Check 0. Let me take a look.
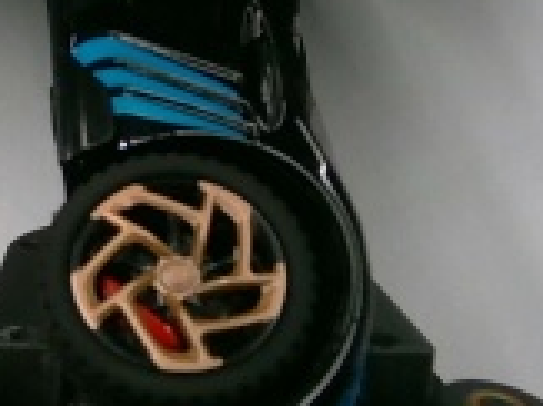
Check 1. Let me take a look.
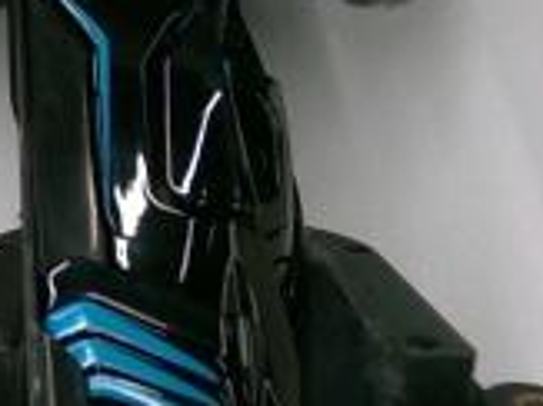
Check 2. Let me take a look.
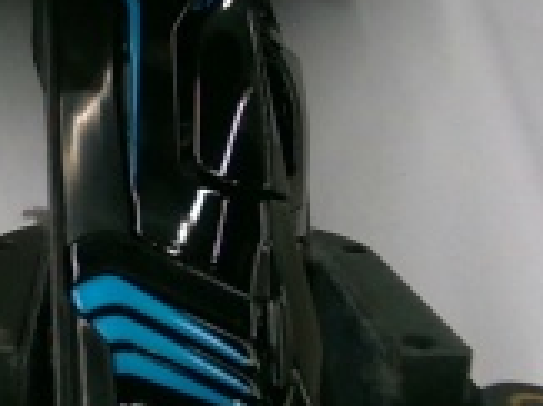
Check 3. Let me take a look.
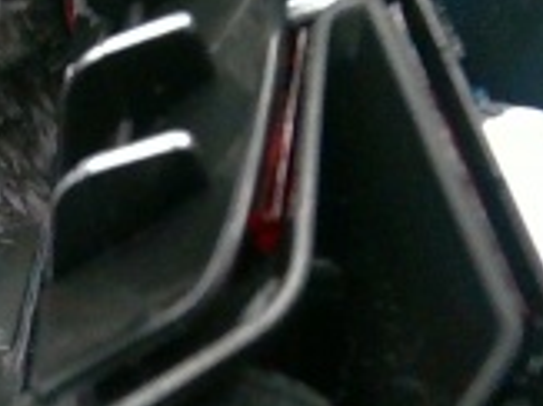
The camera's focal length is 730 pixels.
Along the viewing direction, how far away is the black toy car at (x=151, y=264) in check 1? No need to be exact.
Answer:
7 cm
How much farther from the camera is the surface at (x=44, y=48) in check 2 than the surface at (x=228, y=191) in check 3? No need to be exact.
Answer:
3 cm
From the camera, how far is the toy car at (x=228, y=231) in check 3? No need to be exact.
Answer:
6 cm
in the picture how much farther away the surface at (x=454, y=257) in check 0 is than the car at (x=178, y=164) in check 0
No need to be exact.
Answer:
7 cm
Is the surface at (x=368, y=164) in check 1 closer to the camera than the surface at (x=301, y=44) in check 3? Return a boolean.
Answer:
false
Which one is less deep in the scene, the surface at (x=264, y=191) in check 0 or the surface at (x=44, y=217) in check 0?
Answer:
the surface at (x=264, y=191) in check 0
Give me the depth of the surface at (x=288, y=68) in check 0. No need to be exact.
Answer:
9 cm
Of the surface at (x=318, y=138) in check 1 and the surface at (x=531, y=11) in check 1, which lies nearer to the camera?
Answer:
the surface at (x=318, y=138) in check 1
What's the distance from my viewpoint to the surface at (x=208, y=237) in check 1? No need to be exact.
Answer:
8 cm
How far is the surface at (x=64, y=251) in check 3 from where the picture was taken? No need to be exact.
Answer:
6 cm
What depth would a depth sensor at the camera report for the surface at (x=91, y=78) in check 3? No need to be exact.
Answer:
7 cm
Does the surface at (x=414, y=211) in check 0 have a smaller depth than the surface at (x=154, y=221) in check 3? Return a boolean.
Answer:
false
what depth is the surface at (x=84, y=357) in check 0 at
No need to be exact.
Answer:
6 cm
